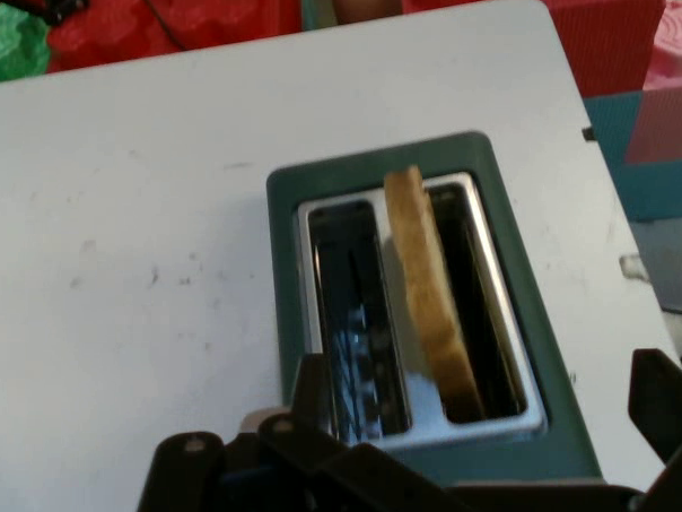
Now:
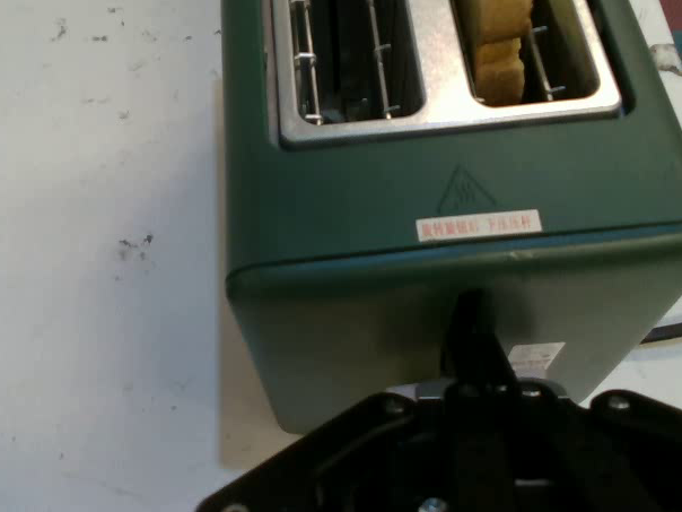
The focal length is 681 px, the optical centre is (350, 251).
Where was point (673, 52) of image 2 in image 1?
[638, 262]
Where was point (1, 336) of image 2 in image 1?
out of view
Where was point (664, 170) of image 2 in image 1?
[572, 473]
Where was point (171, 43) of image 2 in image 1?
[238, 281]
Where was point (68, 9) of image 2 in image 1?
[159, 258]
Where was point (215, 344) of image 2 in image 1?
out of view
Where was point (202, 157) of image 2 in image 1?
[267, 379]
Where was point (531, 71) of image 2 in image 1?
[492, 370]
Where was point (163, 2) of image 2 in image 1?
[230, 246]
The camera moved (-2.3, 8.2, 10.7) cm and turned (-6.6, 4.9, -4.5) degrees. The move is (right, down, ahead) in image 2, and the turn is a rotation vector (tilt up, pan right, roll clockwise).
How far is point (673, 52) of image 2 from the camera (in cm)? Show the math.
Same point in image 1: (638, 262)
Lens distortion: small
Corrected for the turn = (638, 262) rotated by (6.6, -4.9, 4.5) degrees = (574, 204)
Parallax in y = 204 - 52 = 152 px
Pixels from centre = 204 - 251 = -47 px
Depth = (focal length * move down - pixels from centre * move ahead) / parallax = (681 * 8.2 - (-47) * 10.7) / 152 = (5584.2 - (-502.9)) / 152 = 6087.1 / 152 = 40.0 cm
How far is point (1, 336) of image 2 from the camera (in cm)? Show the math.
Same point in image 1: out of view, so can't triangulate
Depth by eye: about 33.5 cm
